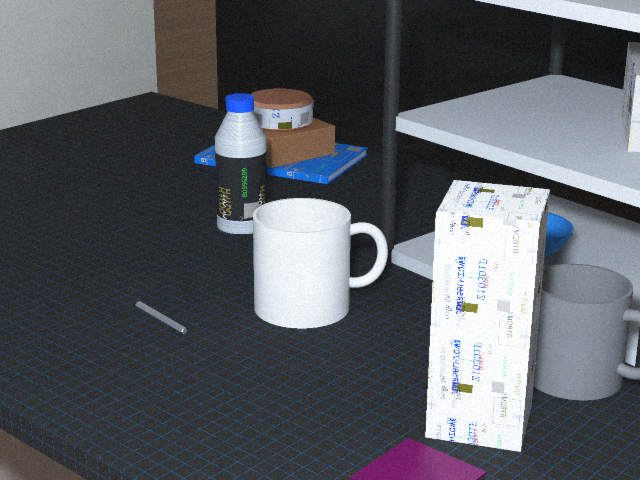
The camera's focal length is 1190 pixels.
The bottle or the driver bit, farther from camera? Use a full sentence.

Of the pair the bottle and the driver bit, the one farther out is the bottle.

The can or the box located at (485,313), farther from camera? Use a full sentence.

Of the pair the can and the box located at (485,313), the one farther out is the can.

If you measured the bottle with a tape, what would you get along its longest side? Use a full sentence.

The span of the bottle along its longest direction is 5.9 in.

I'd like to know the width of the bottle. Use a full sentence.

To fit around the bottle, the fingers should spread 2.1 in.

Could you tell me how far apart the bottle located at (240,166) and the driver bit located at (161,317) really are? Use a full sentence.

distance from the bottle located at (240,166) to the driver bit located at (161,317) is roughly 9.3 in

